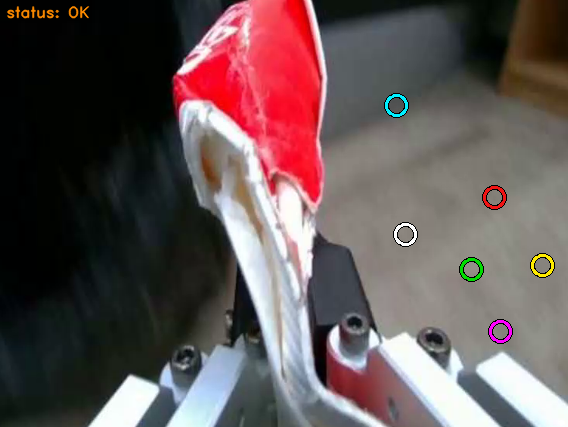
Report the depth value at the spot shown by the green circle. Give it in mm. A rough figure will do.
About 587 millimeters.
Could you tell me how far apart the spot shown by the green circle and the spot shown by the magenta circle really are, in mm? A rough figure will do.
About 96 millimeters.
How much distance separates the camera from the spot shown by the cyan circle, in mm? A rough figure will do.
About 989 millimeters.
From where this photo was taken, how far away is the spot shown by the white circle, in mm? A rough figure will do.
About 640 millimeters.
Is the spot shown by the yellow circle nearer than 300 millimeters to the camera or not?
No.
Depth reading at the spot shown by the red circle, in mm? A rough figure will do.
About 724 millimeters.
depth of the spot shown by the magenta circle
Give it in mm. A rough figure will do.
About 506 millimeters.
